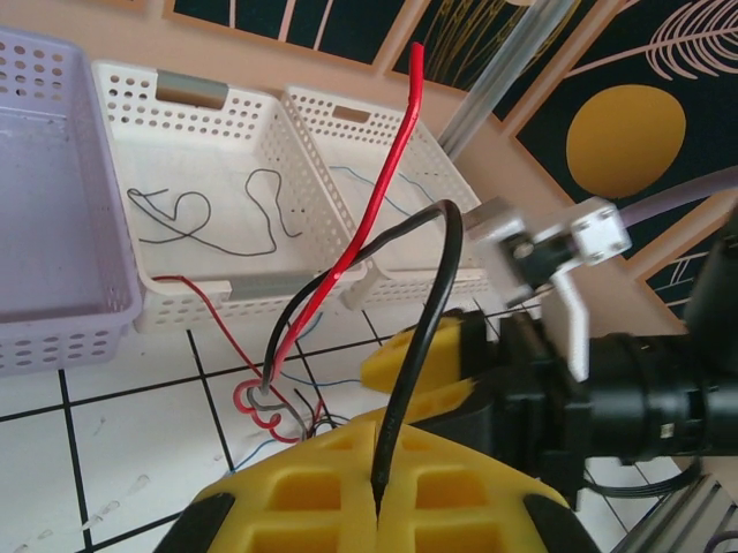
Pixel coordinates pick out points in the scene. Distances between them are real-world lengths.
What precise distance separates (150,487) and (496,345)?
0.857ft

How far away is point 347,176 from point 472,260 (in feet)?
0.744

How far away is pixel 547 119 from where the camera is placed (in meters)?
0.815

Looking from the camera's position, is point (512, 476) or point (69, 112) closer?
point (512, 476)

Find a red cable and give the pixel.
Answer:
(398, 150)

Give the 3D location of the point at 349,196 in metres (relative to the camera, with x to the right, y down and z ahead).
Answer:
(-0.024, -0.120, 0.661)

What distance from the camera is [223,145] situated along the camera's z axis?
0.586m

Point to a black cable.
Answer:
(432, 311)

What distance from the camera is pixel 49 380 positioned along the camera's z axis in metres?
0.332

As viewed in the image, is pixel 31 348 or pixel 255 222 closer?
pixel 31 348

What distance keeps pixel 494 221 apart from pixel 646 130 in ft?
2.200

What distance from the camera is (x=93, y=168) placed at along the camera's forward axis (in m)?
0.409

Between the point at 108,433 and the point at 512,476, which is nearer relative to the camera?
the point at 512,476

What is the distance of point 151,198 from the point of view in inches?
18.92

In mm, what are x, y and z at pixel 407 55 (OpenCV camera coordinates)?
(67, -366, 743)

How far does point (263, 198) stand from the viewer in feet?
1.854

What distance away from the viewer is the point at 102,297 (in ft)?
1.263

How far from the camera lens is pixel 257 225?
0.532 m

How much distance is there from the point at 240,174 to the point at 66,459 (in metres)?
0.371
